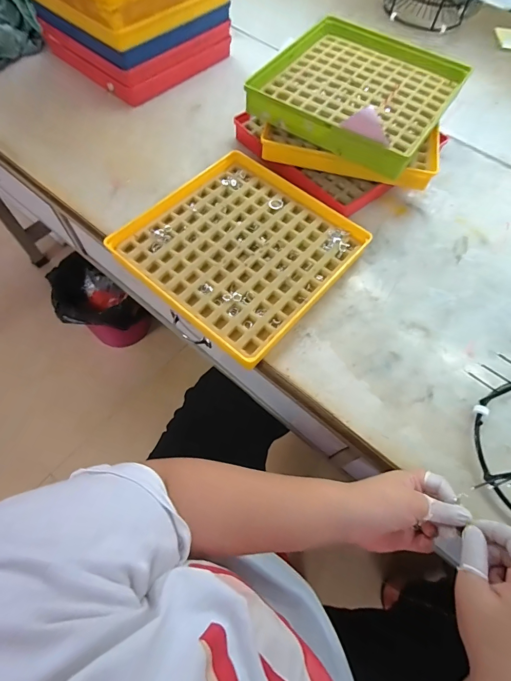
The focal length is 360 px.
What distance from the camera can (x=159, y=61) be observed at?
2.146 ft

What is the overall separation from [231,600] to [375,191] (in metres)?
0.566

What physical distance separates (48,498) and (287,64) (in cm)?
69.2

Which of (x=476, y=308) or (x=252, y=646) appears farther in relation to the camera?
(x=476, y=308)

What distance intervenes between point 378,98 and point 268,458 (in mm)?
636

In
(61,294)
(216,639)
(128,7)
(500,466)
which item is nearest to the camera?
(216,639)

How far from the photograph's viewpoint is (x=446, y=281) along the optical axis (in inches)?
20.48

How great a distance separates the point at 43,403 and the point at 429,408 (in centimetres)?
118.0

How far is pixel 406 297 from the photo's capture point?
0.506 m

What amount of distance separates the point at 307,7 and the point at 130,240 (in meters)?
0.821

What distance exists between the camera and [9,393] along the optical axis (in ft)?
3.799

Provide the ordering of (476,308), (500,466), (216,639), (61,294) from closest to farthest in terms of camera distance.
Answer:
(216,639) < (500,466) < (476,308) < (61,294)

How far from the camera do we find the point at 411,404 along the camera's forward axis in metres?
0.435

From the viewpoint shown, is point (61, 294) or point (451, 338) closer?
point (451, 338)

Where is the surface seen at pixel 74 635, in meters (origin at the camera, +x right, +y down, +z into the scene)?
(-0.088, 0.143, 0.172)

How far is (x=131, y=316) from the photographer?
3.644 ft

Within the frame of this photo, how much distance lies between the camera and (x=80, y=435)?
3.927ft

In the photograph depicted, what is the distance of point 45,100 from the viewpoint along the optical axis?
25.96 inches

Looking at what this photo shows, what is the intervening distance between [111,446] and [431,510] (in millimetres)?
1110

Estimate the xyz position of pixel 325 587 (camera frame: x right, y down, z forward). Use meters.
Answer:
(0.193, 0.684, 0.984)

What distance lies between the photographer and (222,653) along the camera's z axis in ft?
0.756

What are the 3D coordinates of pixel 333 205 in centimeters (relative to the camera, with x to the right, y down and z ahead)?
(12.1, -20.9, 55.0)

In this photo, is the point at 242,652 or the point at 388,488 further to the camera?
the point at 388,488
